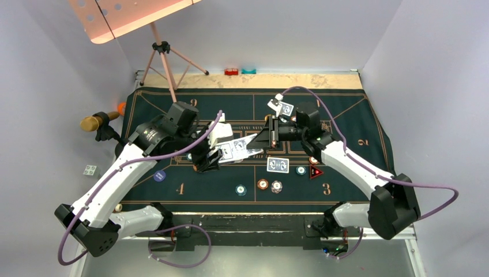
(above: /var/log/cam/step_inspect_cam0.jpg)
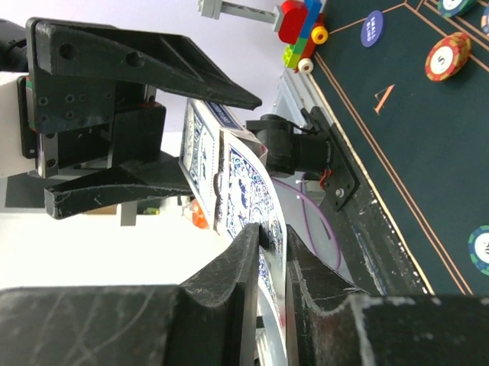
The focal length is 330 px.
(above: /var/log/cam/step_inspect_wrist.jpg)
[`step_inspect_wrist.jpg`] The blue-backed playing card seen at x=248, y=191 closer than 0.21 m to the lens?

Yes

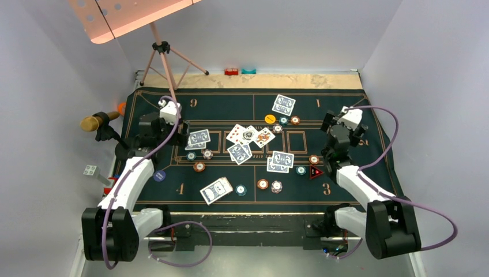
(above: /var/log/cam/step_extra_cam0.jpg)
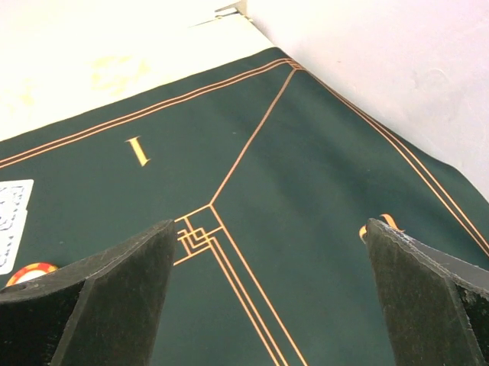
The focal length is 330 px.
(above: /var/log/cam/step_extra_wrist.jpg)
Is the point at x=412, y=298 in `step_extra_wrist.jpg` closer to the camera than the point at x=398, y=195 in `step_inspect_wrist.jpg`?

Yes

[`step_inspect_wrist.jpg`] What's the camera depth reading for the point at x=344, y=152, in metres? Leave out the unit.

0.509

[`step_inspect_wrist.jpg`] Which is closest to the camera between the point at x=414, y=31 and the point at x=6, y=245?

point at x=414, y=31

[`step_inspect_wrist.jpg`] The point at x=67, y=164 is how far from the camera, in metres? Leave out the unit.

0.227

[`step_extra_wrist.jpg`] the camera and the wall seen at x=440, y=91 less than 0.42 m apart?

Yes

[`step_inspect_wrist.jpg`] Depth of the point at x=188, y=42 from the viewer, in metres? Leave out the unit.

0.234

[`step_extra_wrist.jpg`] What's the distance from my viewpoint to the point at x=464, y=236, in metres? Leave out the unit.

0.304

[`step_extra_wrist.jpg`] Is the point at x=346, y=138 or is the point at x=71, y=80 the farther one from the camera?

point at x=71, y=80

